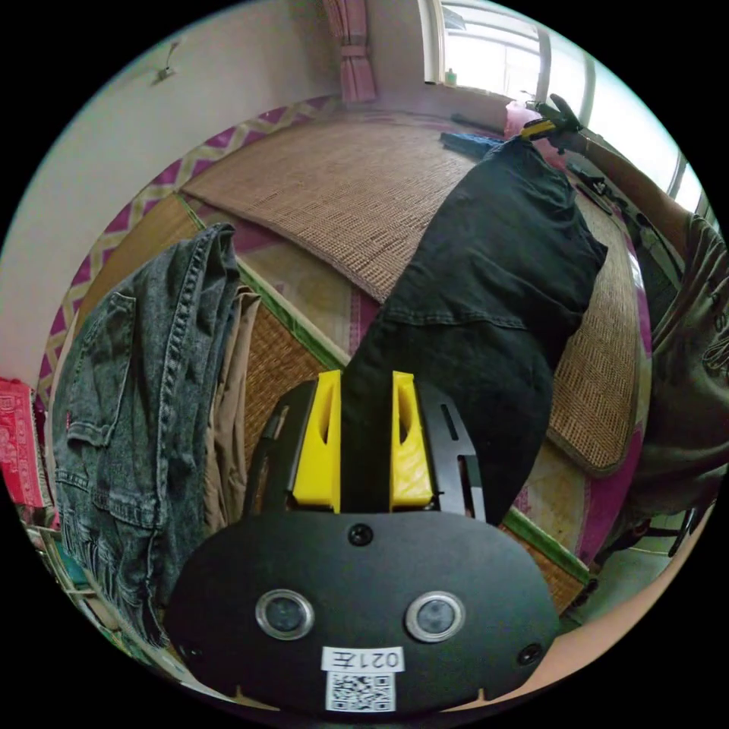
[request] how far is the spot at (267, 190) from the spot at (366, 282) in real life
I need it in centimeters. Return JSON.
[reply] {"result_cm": 49.0}
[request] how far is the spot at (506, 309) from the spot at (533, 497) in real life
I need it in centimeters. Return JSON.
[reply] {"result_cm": 24.4}
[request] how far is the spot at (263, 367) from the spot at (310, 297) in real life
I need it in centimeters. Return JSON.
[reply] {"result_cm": 11.9}
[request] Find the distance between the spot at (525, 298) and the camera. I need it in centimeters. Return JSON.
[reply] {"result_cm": 25.8}
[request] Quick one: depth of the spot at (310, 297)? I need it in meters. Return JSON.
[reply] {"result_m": 0.291}
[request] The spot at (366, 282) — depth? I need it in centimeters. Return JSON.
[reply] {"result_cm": 28.7}
